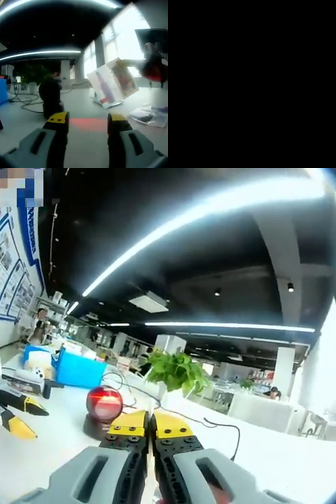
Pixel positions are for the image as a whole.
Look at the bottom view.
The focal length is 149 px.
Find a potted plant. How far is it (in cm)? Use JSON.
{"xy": [176, 371], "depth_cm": 74.3}
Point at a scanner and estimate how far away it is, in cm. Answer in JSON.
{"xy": [47, 391], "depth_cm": 36.4}
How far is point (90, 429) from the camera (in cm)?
28.8
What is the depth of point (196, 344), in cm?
543.5
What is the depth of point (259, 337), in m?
3.935
